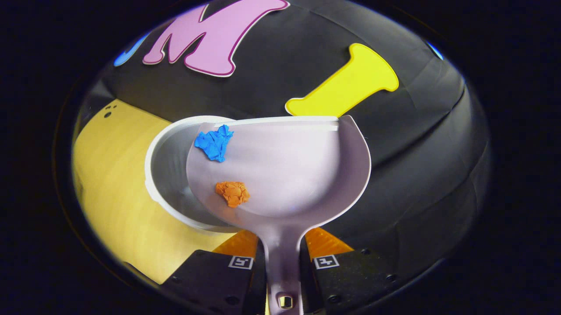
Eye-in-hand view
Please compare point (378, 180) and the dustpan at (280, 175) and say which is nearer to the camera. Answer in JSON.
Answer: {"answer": "dustpan at (280, 175)"}
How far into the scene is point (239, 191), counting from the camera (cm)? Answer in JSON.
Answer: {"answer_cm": 14.8}
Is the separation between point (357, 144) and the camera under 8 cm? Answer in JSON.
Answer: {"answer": false}
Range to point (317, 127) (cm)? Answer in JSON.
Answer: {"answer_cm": 17.2}
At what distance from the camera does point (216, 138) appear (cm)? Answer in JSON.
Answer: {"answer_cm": 16.9}
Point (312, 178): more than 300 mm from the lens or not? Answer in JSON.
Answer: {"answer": false}
